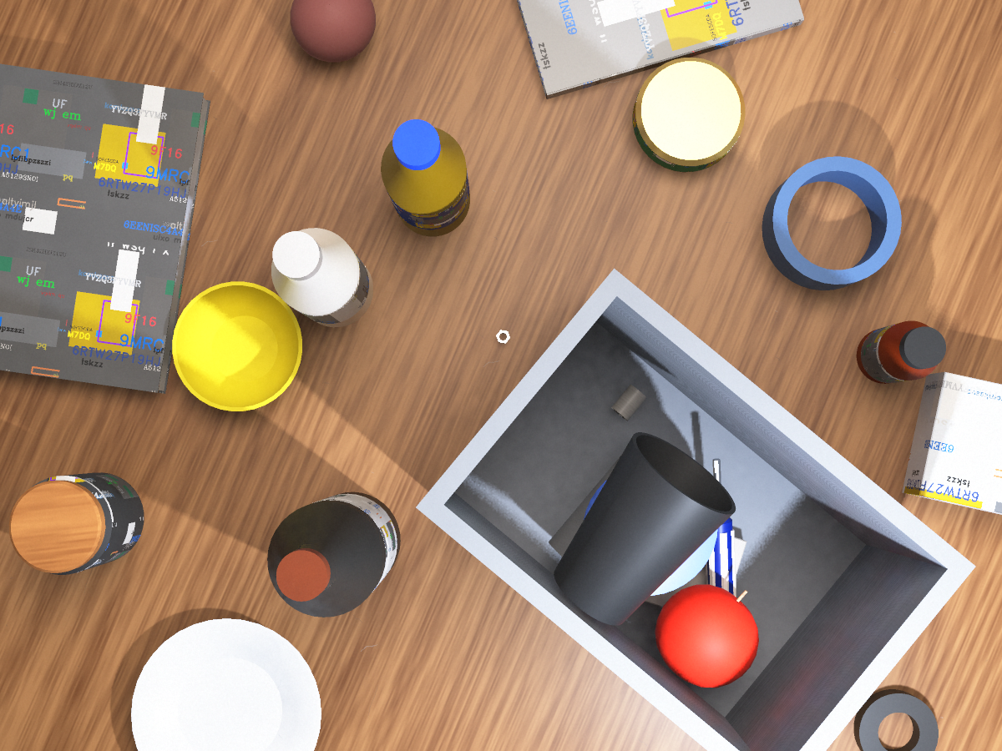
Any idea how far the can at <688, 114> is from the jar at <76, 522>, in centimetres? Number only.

54.8

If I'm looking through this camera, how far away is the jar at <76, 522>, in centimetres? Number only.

106.5

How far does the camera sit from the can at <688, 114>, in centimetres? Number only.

116.6

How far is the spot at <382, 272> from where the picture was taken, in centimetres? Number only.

119.6

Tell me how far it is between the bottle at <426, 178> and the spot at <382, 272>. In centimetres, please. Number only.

19.3

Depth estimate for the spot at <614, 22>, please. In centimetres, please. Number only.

118.8

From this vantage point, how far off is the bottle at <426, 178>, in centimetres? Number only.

101.5

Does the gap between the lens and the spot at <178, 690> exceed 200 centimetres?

No.

